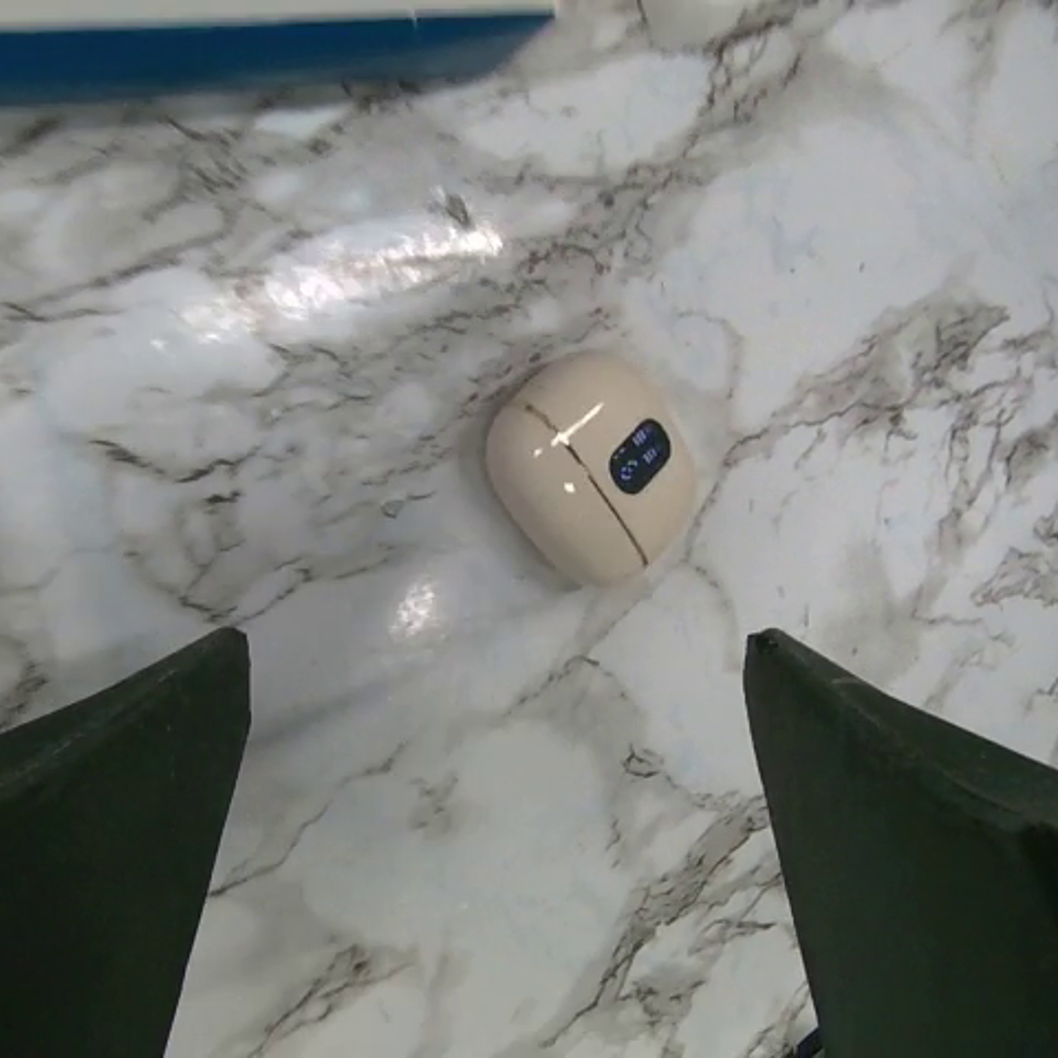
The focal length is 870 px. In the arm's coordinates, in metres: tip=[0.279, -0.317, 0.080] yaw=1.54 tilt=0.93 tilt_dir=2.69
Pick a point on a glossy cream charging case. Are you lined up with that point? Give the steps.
Glossy cream charging case: pixel (585, 450)
Where the gripper would land if it went straight down: (386, 608)
Error right in the picture ≈ 0.039 m
Error up in the picture ≈ 0.036 m
Picture right, in the arm's axes = (cos(yaw), sin(yaw)) = (cos(1.54), sin(1.54)) = (0.031, 1.000)
Picture up, in the arm's axes = (-sin(yaw), cos(yaw)) = (-1.000, 0.031)
Move = error right × picture right + error up × picture up = 0.039 × (0.031, 1.000) + 0.036 × (-1.000, 0.031) = (-0.035, 0.040) m
New position = tip + move = (0.279, -0.317) + (-0.035, 0.040) = (0.244, -0.277) m
Distance to move = √((-0.035)² + 0.040²) = 0.053 m
Lined up (within 0.02 m)? 0.053 ≥ 0.02, so no
